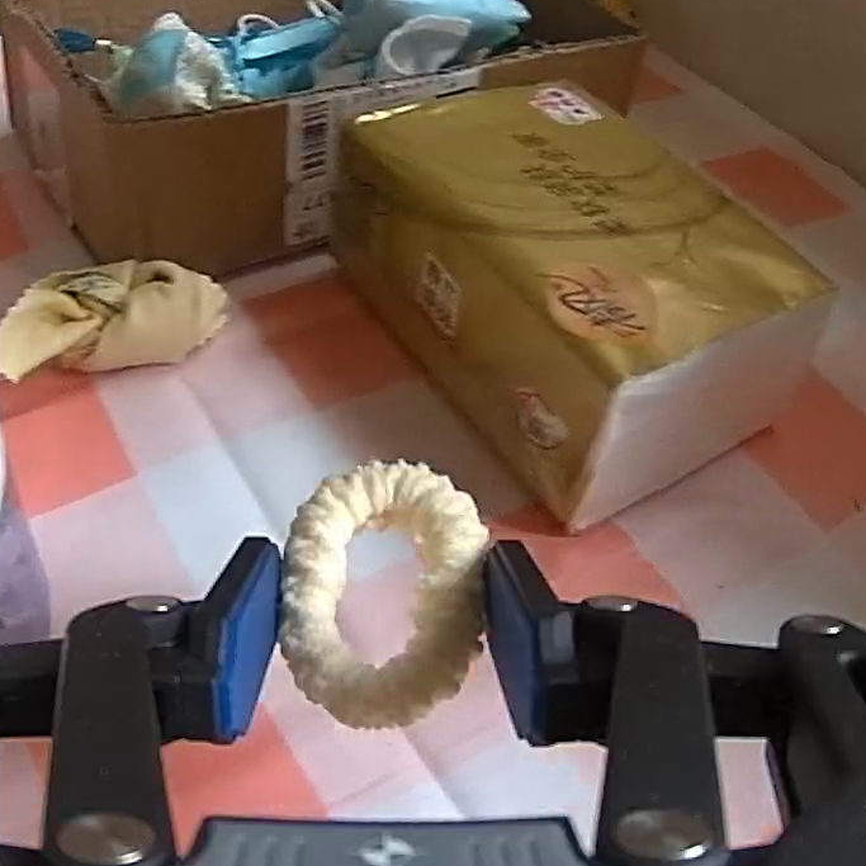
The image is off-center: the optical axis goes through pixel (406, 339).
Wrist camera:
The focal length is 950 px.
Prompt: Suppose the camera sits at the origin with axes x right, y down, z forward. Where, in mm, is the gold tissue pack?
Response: (49, -17, 240)

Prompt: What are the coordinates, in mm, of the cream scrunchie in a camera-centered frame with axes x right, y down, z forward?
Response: (-1, 68, 231)

